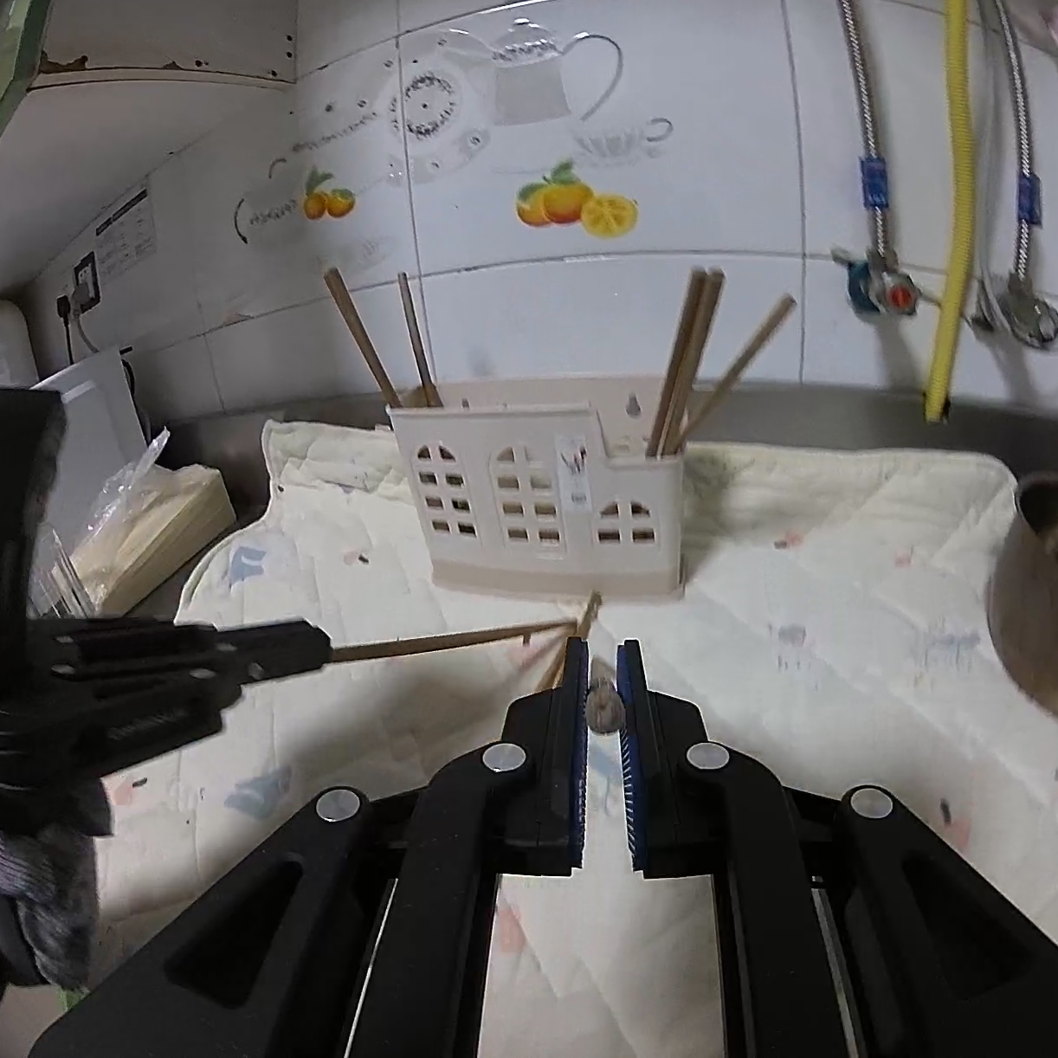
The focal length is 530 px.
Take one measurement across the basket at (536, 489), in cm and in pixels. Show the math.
True size ≈ 15.1 cm
Edges: (536, 380), (536, 594)
Size in the image = 594 - 380 = 214 px
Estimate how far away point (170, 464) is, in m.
0.580
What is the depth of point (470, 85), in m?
0.329
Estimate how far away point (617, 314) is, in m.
0.420
